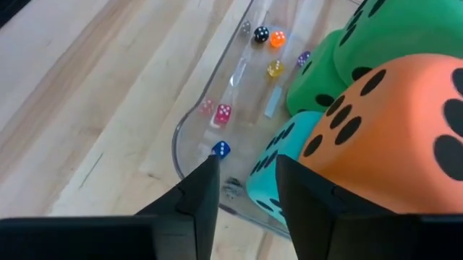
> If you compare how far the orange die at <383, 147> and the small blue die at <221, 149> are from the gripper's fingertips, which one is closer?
orange die
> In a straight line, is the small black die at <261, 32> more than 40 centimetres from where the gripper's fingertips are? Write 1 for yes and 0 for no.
0
